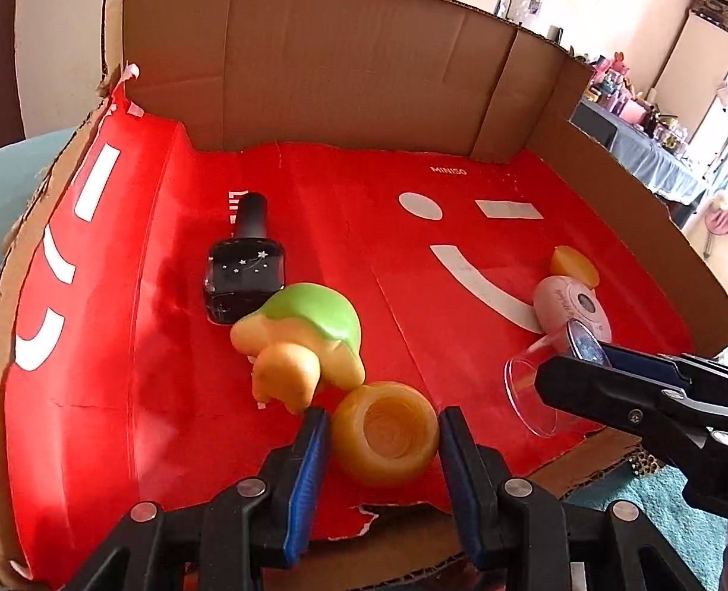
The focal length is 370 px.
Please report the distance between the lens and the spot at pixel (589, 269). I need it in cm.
~21.3 cm
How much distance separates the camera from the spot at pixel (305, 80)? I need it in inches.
~8.7 in
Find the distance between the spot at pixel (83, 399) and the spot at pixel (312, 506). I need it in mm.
~82 mm
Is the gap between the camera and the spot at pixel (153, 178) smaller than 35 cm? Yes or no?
yes
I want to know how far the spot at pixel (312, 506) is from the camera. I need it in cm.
~7.9 cm
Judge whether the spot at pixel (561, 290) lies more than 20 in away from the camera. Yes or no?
no
